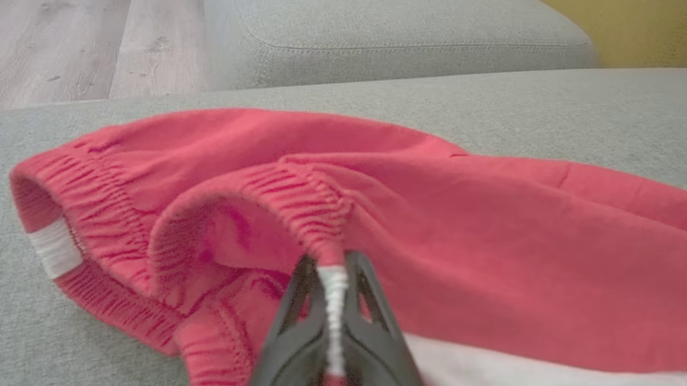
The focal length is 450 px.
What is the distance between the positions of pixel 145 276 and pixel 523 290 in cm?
11.8

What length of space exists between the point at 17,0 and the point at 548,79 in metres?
1.97

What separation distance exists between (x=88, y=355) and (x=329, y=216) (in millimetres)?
122

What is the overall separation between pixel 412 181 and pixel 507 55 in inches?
23.04

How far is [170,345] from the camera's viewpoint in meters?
0.15

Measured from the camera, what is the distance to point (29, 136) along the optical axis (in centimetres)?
28.9

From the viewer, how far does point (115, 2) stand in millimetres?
1717

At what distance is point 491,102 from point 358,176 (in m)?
0.27

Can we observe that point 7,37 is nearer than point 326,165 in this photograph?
No

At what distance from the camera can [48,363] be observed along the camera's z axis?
0.16 metres

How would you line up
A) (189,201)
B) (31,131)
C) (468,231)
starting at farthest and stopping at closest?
1. (31,131)
2. (468,231)
3. (189,201)

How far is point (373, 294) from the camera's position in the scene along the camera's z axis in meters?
0.09

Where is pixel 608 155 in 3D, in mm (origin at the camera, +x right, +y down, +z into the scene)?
(175, -25, 304)

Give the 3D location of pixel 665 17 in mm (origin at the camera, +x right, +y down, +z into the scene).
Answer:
(464, -253, 667)

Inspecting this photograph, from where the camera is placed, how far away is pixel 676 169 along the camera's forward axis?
0.30 metres

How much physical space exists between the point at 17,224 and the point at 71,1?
6.096 feet

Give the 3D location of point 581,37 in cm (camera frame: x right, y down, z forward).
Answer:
(36.7, -24.0, 71.8)

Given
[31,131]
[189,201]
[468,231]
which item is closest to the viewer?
[189,201]

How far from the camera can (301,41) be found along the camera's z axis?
58.0 centimetres

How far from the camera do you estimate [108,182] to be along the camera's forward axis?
0.465 ft

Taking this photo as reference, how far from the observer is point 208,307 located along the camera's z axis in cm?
13.9

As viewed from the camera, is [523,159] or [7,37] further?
[7,37]

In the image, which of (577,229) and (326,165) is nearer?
(326,165)
